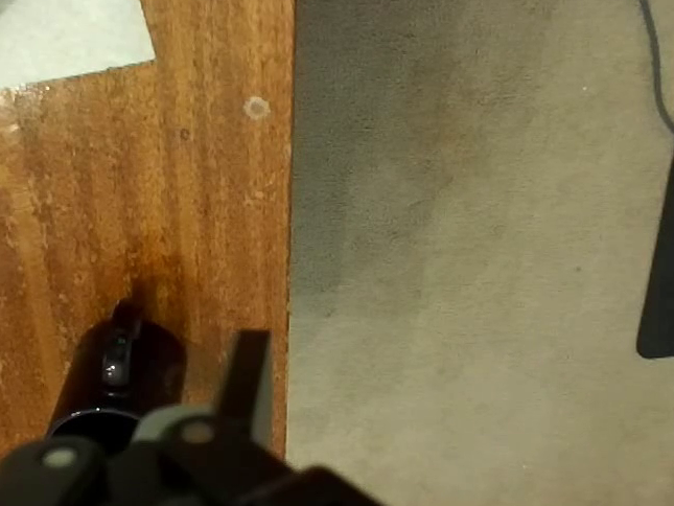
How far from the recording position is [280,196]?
0.507m

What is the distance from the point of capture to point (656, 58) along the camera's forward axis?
128.7cm

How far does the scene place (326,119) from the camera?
130.8 centimetres

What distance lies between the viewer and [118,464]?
114 millimetres

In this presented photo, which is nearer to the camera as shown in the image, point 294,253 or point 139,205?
point 139,205

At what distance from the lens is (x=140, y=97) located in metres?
0.466

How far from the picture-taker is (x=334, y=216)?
1.412 meters

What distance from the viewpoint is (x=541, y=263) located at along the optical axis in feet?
4.939

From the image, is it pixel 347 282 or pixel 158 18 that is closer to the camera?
pixel 158 18

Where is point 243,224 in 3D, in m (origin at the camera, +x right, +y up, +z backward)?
(-0.063, 0.019, -0.518)

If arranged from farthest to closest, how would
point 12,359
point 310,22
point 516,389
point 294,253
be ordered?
point 516,389
point 294,253
point 310,22
point 12,359

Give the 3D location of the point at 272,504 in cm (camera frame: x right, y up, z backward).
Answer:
(-0.8, -3.0, -9.0)

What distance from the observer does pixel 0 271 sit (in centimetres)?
52.6

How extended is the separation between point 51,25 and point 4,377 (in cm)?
27.8

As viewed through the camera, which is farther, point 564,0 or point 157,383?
point 564,0

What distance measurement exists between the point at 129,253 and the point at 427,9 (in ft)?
2.777

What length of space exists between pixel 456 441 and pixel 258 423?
1.708 m

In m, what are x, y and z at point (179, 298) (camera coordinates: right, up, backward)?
(-0.113, -0.033, -0.547)

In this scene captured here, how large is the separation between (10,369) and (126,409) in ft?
0.545

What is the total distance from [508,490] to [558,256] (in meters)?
0.687

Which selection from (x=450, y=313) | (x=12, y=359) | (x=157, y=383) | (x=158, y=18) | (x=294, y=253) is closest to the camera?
(x=158, y=18)

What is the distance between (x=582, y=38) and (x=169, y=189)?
96.3 centimetres

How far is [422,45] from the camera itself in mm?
1251
